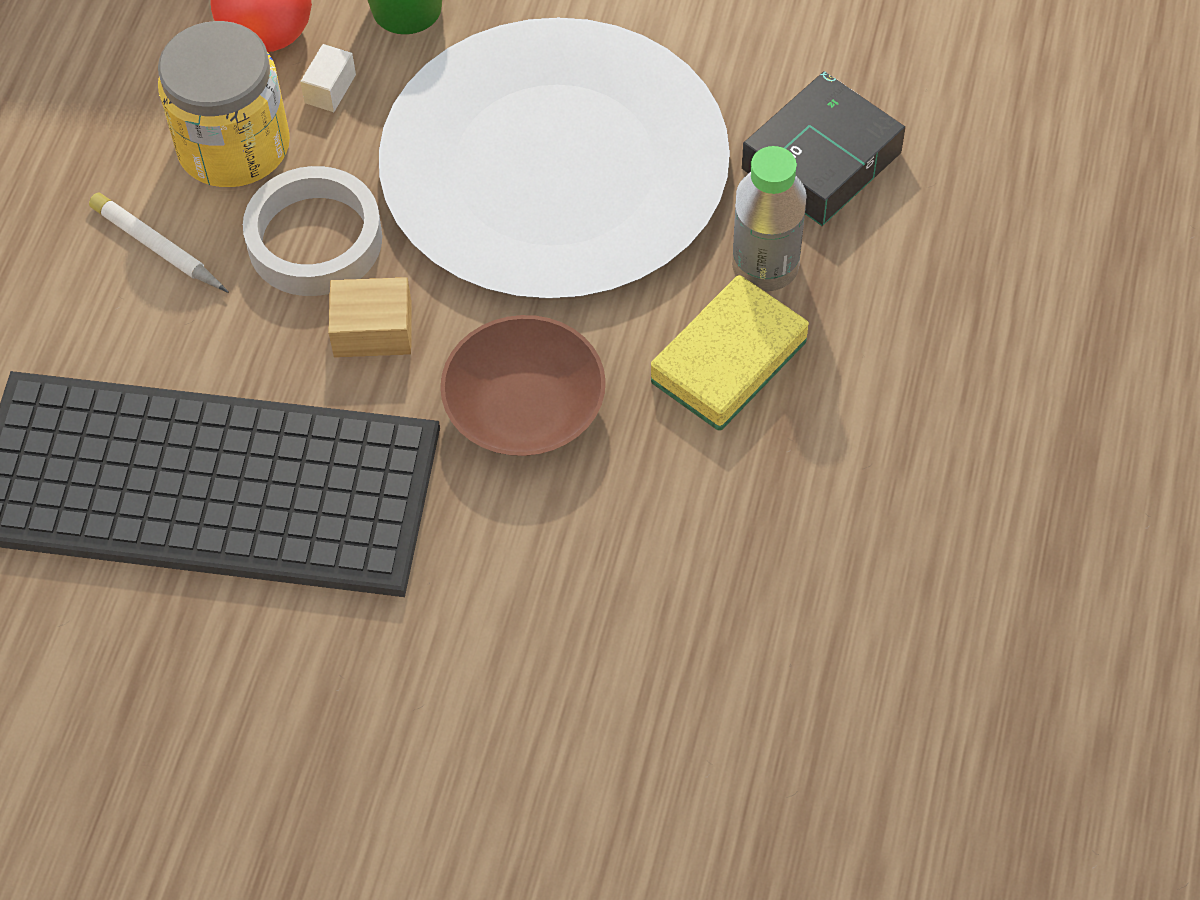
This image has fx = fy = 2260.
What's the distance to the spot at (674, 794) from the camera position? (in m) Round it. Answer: Approx. 1.4 m
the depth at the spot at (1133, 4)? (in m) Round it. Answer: Approx. 1.7 m
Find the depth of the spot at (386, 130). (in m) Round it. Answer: Approx. 1.7 m
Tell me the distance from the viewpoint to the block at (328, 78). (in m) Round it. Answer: Approx. 1.7 m
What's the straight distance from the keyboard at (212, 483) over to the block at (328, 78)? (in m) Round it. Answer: Approx. 0.3 m
